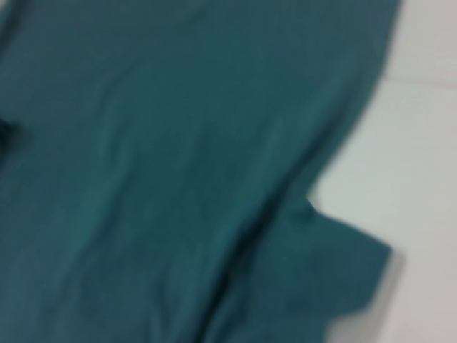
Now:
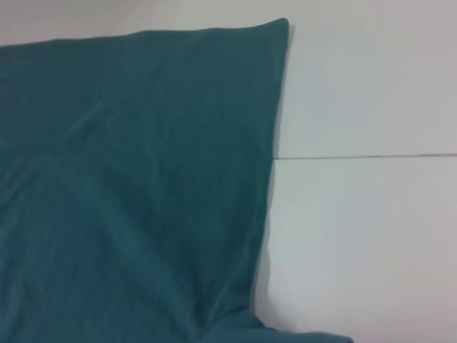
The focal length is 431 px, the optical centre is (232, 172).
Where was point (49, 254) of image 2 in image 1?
[173, 149]
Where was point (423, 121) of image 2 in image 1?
out of view
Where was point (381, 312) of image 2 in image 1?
out of view
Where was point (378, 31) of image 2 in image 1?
out of view
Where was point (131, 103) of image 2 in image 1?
[257, 11]
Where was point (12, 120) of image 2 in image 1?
[137, 15]
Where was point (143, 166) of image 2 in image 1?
[267, 77]
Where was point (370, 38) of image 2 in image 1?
out of view
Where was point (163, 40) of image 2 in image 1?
out of view
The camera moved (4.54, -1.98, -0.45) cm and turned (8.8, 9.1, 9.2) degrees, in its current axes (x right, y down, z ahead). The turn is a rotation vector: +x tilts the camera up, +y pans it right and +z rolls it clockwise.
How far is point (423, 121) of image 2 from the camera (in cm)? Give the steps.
Match in image 1: out of view, so can't triangulate
Depth: about 41.4 cm
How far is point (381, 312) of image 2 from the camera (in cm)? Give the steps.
Match in image 1: out of view, so can't triangulate
Depth: about 29.3 cm
